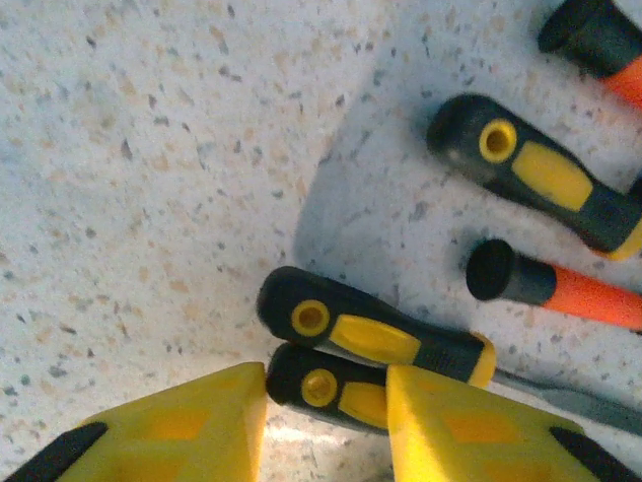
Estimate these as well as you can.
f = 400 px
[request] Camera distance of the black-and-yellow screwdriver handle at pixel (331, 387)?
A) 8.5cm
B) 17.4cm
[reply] A)
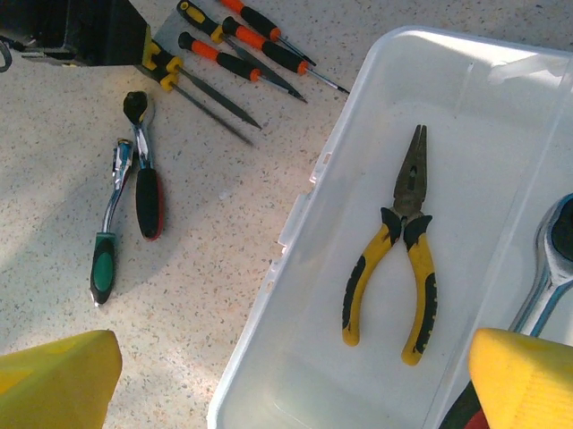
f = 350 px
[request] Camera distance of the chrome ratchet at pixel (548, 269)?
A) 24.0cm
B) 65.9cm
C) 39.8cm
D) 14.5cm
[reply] D)
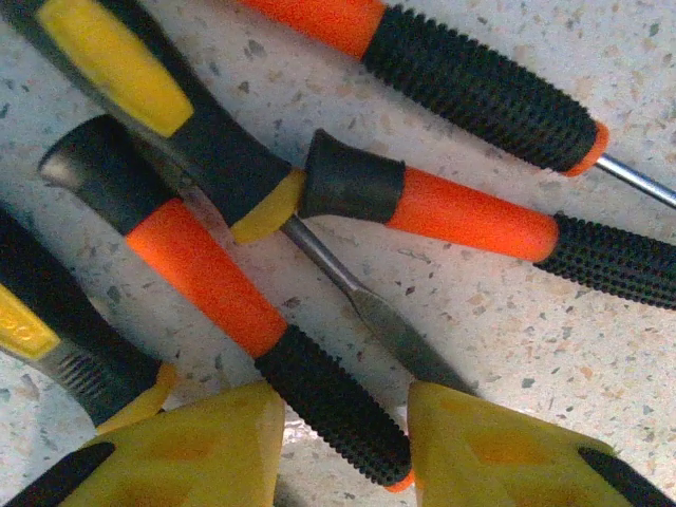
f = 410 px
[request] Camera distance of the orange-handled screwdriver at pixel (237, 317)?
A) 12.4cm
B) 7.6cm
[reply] B)
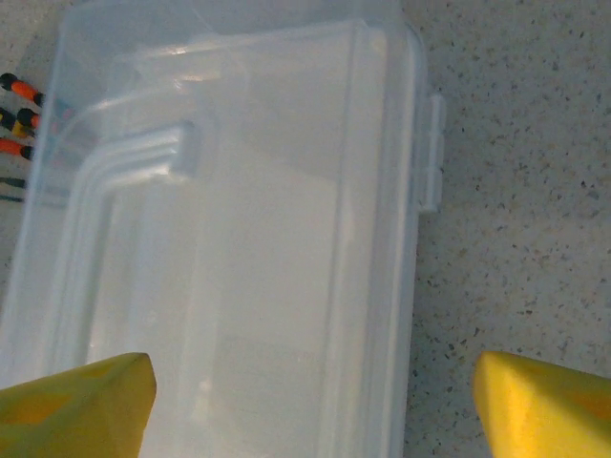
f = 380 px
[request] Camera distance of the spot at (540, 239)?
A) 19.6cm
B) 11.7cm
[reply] A)
